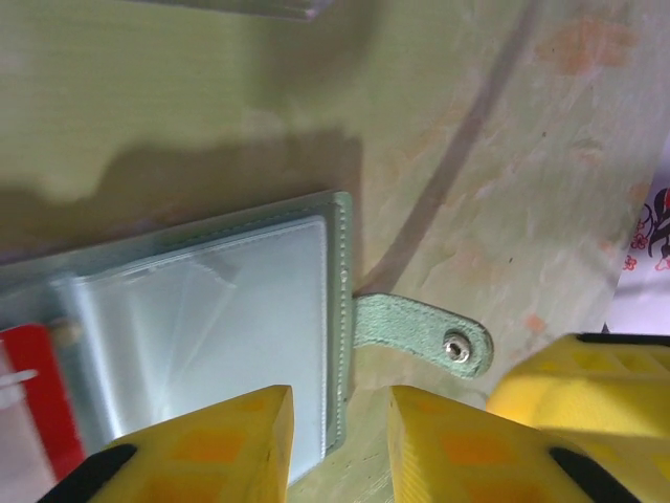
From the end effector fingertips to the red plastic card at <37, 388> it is 6.1 cm.
